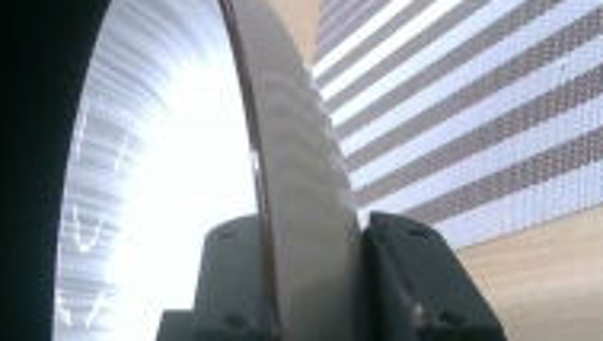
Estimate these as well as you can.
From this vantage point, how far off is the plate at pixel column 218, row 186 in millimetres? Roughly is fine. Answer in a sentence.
I'd estimate 207 mm.
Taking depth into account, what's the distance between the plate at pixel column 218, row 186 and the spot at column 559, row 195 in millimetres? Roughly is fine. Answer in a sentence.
It's about 112 mm.
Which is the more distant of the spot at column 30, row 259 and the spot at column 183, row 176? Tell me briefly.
Looks like the spot at column 30, row 259.
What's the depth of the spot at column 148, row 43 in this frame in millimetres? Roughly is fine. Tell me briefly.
Close to 201 mm.
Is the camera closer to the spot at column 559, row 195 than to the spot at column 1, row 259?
Yep
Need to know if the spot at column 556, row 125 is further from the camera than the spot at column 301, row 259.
Yep
